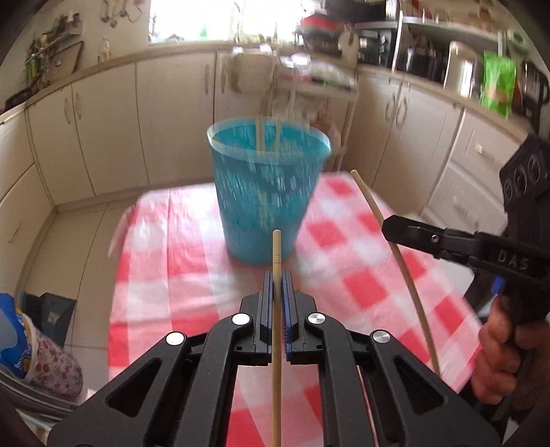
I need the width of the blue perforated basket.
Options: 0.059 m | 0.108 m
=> 0.108 m
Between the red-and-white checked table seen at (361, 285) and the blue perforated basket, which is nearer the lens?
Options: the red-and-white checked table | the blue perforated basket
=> the blue perforated basket
